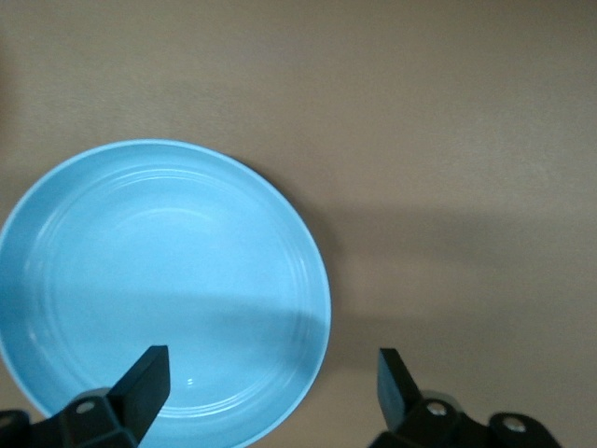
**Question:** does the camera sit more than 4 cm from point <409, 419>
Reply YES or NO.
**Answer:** YES

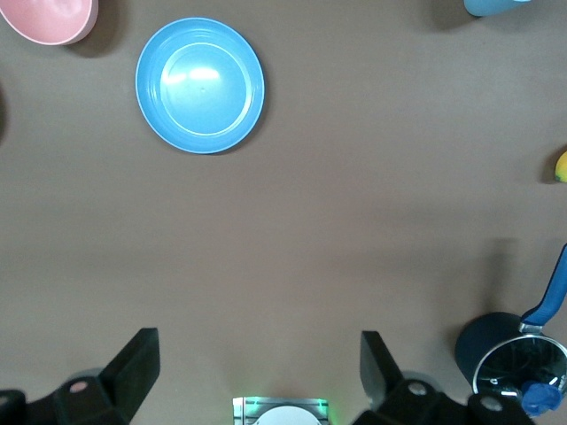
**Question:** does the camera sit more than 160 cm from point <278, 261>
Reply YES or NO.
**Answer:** NO

